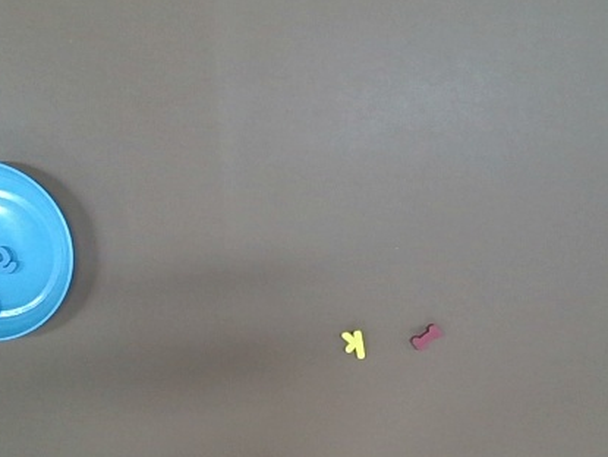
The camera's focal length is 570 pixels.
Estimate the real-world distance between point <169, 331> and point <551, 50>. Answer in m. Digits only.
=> 0.516
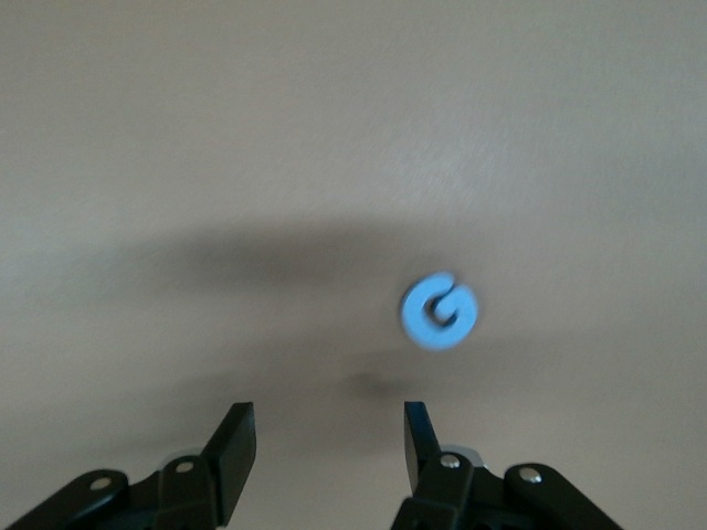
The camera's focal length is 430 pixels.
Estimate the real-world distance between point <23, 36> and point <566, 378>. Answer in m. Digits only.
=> 0.289
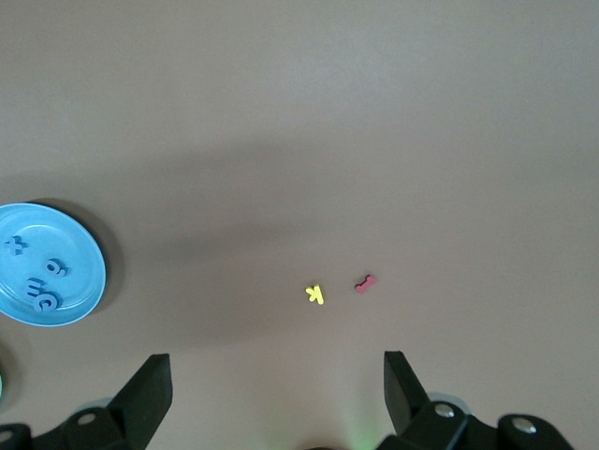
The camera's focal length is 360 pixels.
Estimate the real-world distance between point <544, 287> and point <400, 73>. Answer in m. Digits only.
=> 0.422
